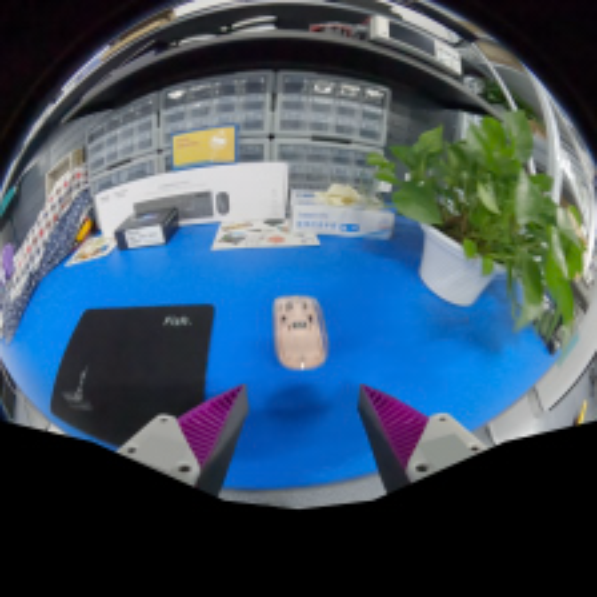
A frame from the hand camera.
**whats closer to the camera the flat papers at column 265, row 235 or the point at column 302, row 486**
The point at column 302, row 486

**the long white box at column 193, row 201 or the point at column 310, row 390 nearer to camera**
The point at column 310, row 390

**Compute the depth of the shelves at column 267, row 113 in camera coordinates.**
0.41 m

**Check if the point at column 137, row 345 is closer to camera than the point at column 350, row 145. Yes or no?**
Yes

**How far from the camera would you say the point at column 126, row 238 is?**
0.41 m

